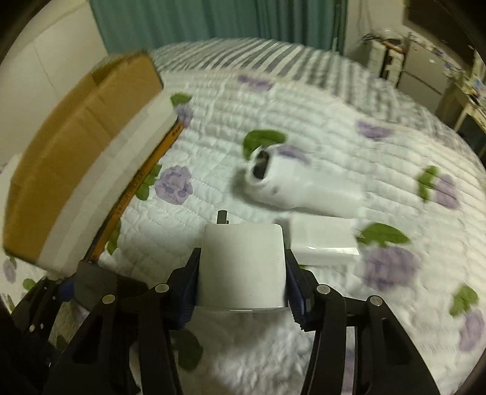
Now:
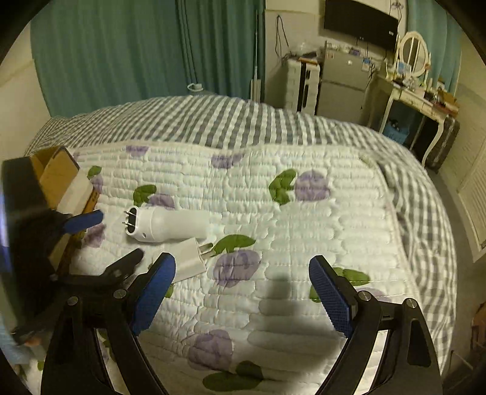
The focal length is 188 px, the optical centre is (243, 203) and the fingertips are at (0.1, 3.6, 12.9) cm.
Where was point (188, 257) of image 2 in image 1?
[339, 241]
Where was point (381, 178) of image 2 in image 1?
out of view
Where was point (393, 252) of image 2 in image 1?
out of view
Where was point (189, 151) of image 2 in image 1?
[332, 103]
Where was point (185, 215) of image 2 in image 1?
[337, 183]
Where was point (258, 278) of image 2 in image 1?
[416, 286]
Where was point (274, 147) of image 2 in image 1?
[418, 134]
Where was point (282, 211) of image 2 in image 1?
[426, 211]
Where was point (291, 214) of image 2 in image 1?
[433, 217]
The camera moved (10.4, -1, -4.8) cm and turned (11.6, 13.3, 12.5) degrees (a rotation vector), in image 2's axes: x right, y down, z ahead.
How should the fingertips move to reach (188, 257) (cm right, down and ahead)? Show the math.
In image 1: (339, 241)
Lens distortion: too large to triangulate
Estimated depth ≈ 18.0 cm
Right of the camera ≈ -5.5 cm
Down from the camera ≈ 5.4 cm
From the fingertips = (right, down, depth) - fingertips = (-5.5, 5.4, 18.0) - (0.1, 3.6, 12.9) = (-5.6, 1.8, 5.1) cm
Is that point where the fingertips would close? no
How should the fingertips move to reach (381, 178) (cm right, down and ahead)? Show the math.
In image 1: out of view, so can't triangulate
Estimated depth ≈ 18.5 cm
Right of the camera ≈ 17.2 cm
Down from the camera ≈ -3.2 cm
From the fingertips = (right, down, depth) - fingertips = (17.2, -3.2, 18.5) - (0.1, 3.6, 12.9) = (17.1, -6.8, 5.6) cm
Is that point where the fingertips would close? no
